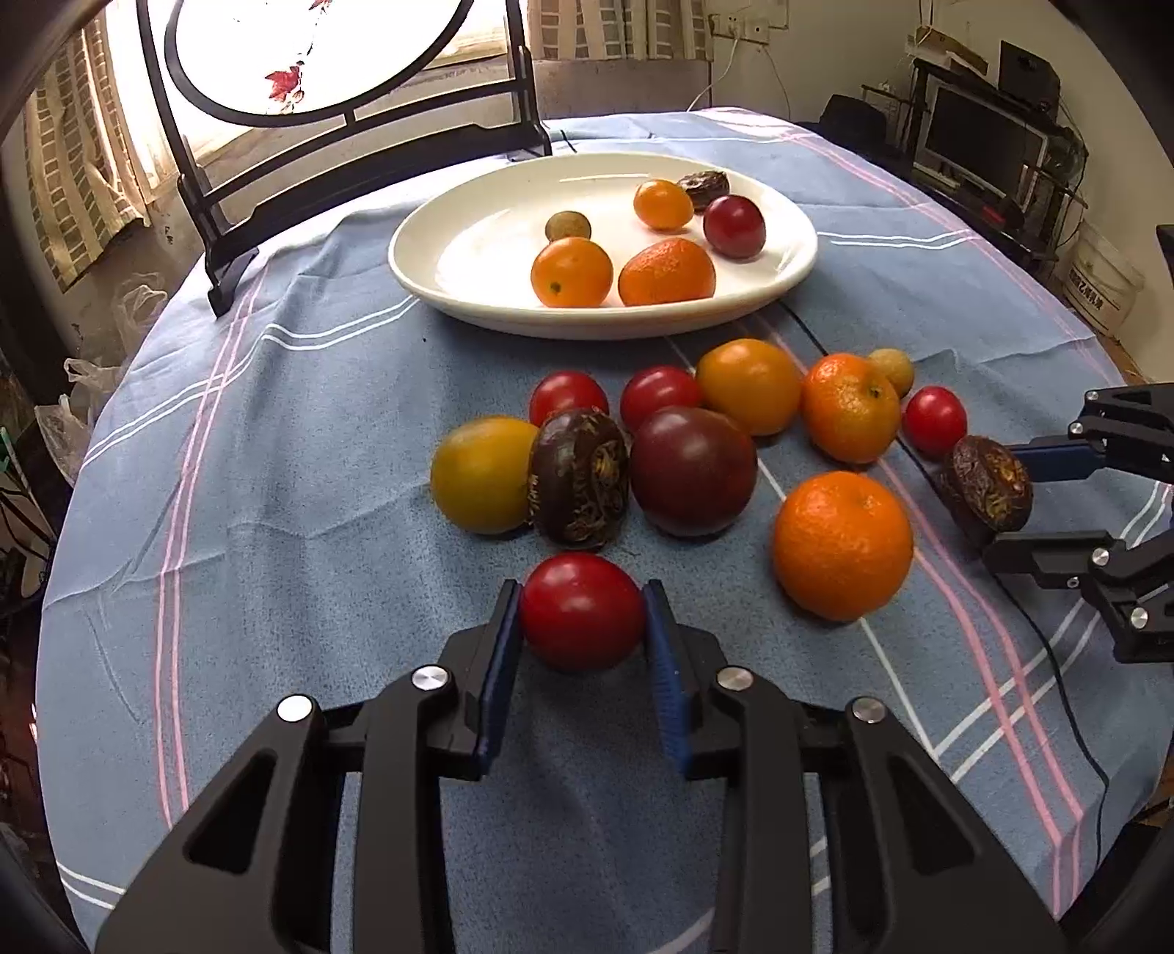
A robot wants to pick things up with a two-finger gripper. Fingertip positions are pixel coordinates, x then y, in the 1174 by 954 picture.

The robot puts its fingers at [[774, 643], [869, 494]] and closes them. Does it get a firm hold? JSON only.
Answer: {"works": true}

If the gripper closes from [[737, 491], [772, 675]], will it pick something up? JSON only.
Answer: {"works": false, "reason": "slips"}

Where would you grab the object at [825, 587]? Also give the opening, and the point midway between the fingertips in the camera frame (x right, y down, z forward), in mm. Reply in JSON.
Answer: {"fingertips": [[793, 449], [861, 696]], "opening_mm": 88, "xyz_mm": [78, 25, 125]}

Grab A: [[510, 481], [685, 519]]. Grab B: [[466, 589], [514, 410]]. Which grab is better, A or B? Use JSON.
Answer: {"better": "B", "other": "too_narrow"}

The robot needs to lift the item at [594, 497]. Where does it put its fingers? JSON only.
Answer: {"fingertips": [[542, 626], [623, 407]]}

